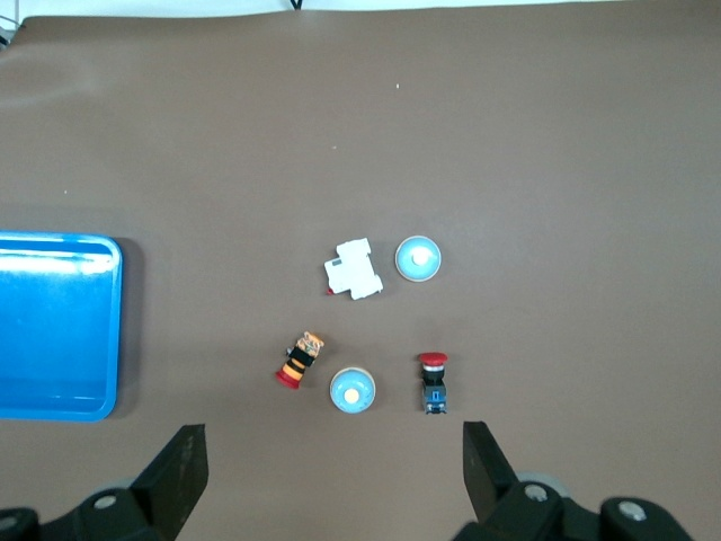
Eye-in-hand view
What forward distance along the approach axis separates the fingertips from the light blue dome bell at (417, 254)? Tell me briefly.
Close to 43.5 cm.
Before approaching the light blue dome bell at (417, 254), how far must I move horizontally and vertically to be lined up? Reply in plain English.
8.9 cm to the right and 3.4 cm up in the gripper's own frame.
